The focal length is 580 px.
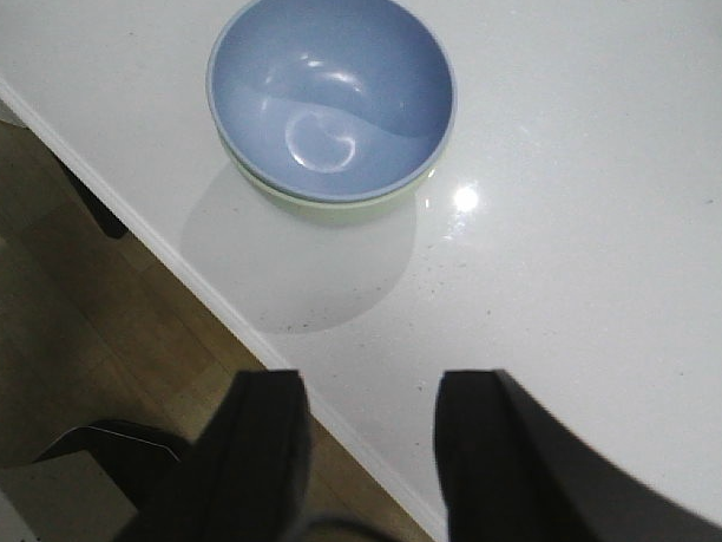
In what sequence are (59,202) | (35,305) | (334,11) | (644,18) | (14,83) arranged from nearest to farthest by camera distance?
1. (334,11)
2. (14,83)
3. (644,18)
4. (35,305)
5. (59,202)

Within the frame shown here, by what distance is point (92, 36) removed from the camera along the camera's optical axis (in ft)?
1.376

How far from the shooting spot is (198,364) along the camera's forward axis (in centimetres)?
113.8

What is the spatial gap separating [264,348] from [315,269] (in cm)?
5.7

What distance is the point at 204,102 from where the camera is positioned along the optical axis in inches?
15.79

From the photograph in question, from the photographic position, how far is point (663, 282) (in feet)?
1.186

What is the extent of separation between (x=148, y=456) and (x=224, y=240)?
73.1cm

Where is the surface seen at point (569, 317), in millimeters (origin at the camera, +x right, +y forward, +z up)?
(124, 349, -27)

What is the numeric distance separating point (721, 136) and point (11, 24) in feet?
1.689

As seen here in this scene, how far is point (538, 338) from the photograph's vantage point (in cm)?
34.3

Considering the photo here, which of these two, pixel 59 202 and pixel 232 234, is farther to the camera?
pixel 59 202

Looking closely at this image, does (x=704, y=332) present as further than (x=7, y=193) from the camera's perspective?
No

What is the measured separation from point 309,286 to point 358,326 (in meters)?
0.038

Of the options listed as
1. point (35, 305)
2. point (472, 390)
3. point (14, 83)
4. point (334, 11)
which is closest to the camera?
point (472, 390)

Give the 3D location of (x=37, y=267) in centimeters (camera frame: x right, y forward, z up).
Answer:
(-66.8, 120.5, 0.8)

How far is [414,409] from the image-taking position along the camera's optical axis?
0.323 m

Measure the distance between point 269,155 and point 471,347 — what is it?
16.8 cm

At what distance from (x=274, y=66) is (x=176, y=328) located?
899 mm

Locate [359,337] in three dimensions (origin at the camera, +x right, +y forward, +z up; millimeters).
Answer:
(-1, 338, -38)

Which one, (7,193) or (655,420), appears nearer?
(655,420)

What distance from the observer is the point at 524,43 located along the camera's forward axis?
440 millimetres

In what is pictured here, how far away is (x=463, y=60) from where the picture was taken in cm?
42.9

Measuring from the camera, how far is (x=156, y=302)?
118.1 cm
